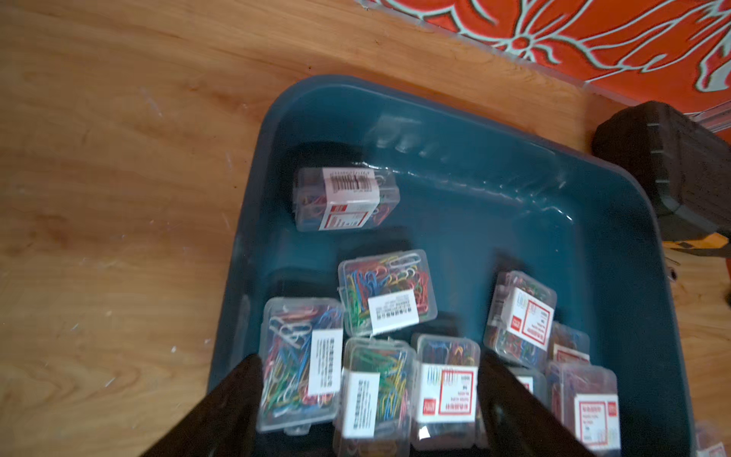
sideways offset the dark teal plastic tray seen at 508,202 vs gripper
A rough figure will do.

About 6 in right, I think.

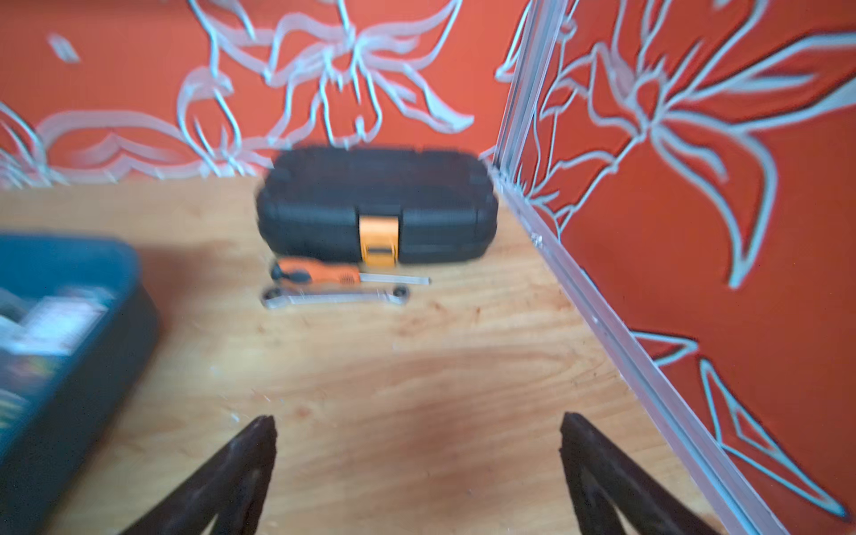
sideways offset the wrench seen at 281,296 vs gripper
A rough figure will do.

About 5 in left, I think.

